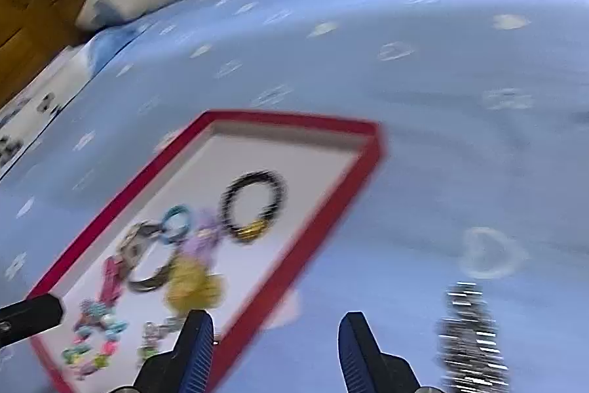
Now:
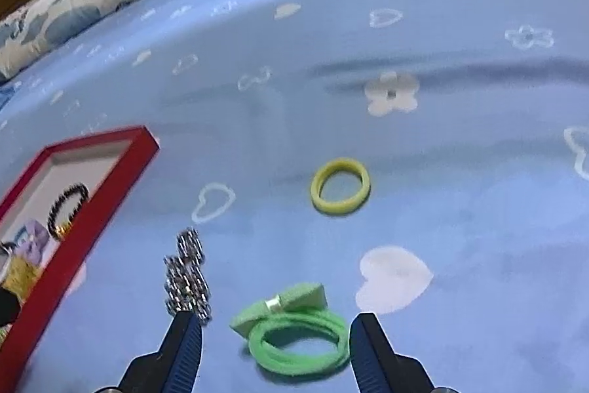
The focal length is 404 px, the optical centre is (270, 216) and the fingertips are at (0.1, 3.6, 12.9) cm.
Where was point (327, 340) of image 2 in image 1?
out of view
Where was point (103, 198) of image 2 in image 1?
[328, 207]
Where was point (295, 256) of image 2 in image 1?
out of view
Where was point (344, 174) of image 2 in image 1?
out of view
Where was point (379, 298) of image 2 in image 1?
out of view
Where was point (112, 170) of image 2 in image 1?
[343, 171]
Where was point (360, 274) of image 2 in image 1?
out of view
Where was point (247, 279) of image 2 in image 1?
[551, 369]
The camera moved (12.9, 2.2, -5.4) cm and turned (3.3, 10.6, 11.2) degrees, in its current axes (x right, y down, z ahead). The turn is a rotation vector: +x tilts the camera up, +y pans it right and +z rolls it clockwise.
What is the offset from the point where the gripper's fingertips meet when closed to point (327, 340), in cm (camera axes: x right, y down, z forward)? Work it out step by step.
Same point in image 1: out of view, so can't triangulate
Depth ≈ 17.2 cm
Right of the camera ≈ 2.5 cm
Down from the camera ≈ 5.5 cm
Offset = (right, down, depth) - fingertips = (2.5, 5.5, 17.2) - (0.1, 3.6, 12.9) = (2.4, 1.9, 4.3) cm
If I closed now, would that point be between the fingertips? no
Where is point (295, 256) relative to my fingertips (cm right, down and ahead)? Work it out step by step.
Same point in image 1: out of view, so can't triangulate
Depth ≈ 21.9 cm
Right of the camera = (x - centre x) * depth / focal length = (295 - 270) * 21.9 / 404 = 1.4 cm
Down from the camera = (y - centre y) * depth / focal length = (256 - 216) * 21.9 / 404 = 2.2 cm
Offset = (right, down, depth) - fingertips = (1.4, 2.2, 21.9) - (0.1, 3.6, 12.9) = (1.3, -1.4, 9.0) cm
If I closed now, would that point be between the fingertips? no
